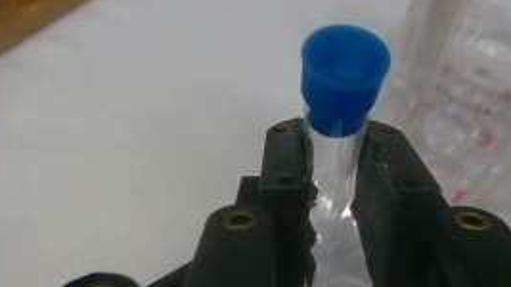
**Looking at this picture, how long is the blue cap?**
0.7 in.

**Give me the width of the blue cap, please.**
0.5 in.

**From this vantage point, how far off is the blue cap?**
2.6 in.

